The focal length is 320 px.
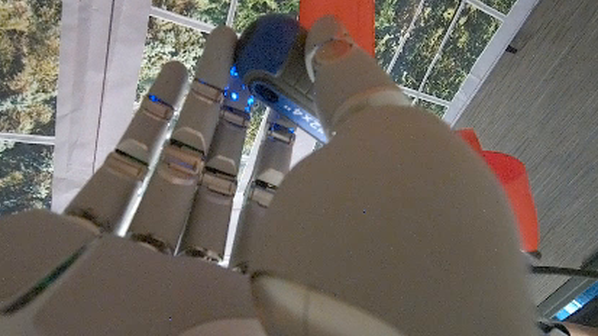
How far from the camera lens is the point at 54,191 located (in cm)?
45.6

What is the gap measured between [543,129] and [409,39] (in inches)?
49.68

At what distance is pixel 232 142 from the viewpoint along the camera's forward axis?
0.441 ft

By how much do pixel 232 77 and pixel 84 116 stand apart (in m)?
0.410

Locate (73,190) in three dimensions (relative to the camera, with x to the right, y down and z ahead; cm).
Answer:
(-36.8, 3.4, 47.2)

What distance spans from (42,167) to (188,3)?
0.311 meters

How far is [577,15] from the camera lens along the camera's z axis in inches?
62.29

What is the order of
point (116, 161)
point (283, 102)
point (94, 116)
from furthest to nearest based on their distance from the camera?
point (94, 116) → point (283, 102) → point (116, 161)

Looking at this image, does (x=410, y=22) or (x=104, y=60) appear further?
(x=410, y=22)

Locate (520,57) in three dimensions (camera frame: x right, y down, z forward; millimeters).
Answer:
(1009, -474, 1710)

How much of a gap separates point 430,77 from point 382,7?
24.8 cm

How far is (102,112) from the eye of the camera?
1.435 ft

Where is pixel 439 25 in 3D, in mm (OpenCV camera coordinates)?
(290, -280, 755)

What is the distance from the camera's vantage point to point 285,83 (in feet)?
0.410

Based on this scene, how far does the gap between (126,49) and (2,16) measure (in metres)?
0.137

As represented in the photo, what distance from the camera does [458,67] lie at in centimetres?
85.6

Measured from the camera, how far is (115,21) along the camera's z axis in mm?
390

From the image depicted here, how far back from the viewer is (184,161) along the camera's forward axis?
0.113 meters

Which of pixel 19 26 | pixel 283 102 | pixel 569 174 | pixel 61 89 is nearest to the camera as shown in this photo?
pixel 283 102

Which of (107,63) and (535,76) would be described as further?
(535,76)

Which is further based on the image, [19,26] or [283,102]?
[19,26]

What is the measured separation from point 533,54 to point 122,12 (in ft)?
6.017

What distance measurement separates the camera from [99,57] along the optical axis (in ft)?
1.312
